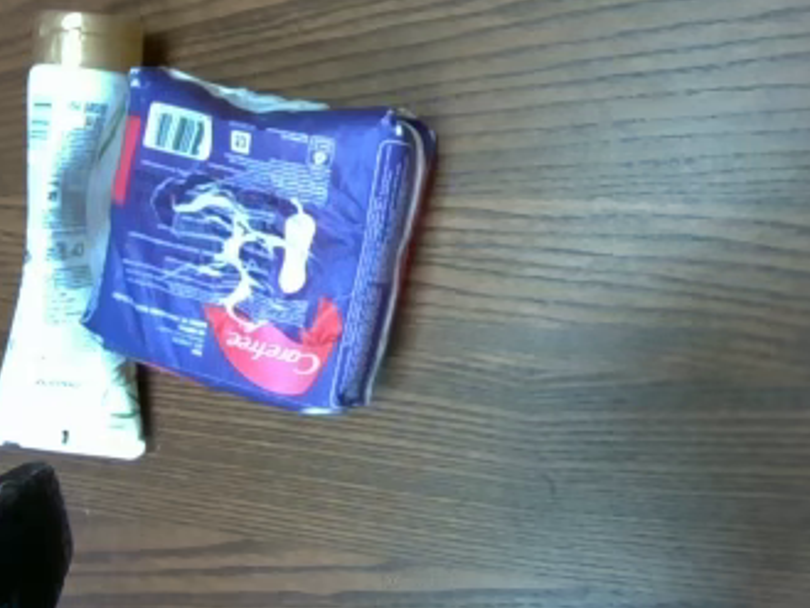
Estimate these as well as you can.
Is my hand over to the right of the barcode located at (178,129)? Write 1 for yes and 0 for no.
Answer:
1
The purple pack stays where it is. Does the tube need to move up or down in the image to get there?
Answer:
Up.
Locate the purple pack first; is the tube on its left or right side in the image?
Answer:
Left.
